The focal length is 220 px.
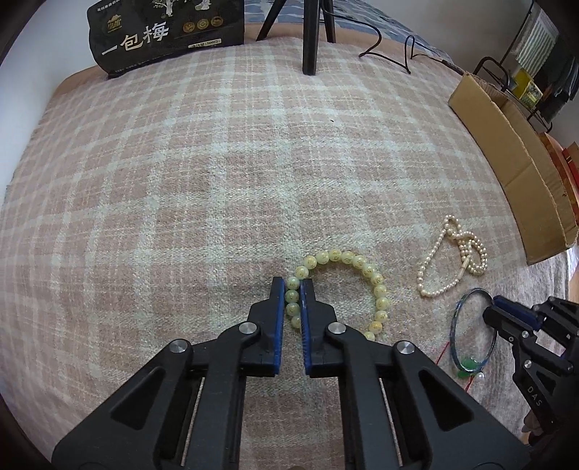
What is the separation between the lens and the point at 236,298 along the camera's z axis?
0.377 ft

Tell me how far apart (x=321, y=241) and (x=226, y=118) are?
0.127 m

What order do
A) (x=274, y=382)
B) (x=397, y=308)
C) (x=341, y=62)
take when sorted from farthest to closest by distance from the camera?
1. (x=341, y=62)
2. (x=397, y=308)
3. (x=274, y=382)

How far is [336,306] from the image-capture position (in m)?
0.118

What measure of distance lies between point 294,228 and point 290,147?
0.065 m

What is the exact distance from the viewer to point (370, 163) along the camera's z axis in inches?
6.26

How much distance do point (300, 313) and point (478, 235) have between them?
0.562 feet

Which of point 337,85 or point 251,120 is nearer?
point 251,120

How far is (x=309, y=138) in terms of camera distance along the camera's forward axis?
0.531 feet

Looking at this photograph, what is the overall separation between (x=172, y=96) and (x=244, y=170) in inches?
5.30

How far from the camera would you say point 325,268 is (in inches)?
4.94

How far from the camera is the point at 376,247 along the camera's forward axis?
0.437 ft

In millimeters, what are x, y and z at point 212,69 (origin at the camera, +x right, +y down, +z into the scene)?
(-89, -184, 199)

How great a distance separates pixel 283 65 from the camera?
0.687ft

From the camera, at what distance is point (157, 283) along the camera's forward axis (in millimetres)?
112

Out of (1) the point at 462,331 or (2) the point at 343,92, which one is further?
(2) the point at 343,92

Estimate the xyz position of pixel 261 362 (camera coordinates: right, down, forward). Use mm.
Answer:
(-9, 43, 62)

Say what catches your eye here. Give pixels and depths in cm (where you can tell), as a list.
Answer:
- bangle [452, 332]
- pink plaid blanket [180, 180]: 13.9 cm
- yellow bead bracelet [362, 261]
